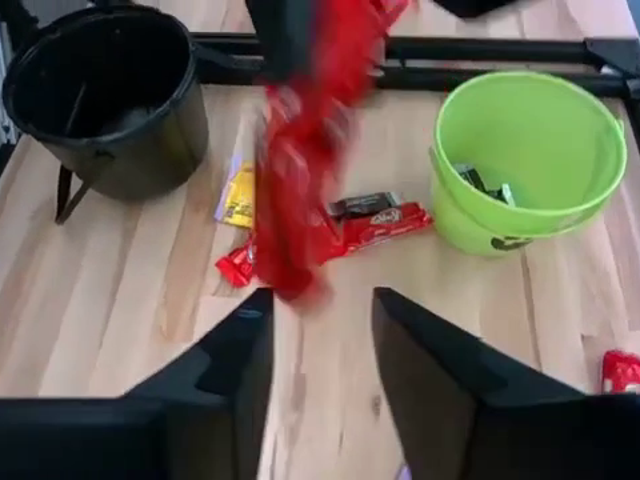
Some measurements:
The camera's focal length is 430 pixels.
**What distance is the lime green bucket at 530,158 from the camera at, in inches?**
17.4 inches

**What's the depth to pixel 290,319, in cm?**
41.2 centimeters

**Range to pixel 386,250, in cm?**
44.4 centimeters

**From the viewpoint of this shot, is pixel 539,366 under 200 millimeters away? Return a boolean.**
false

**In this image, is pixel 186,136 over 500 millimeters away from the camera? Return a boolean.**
false

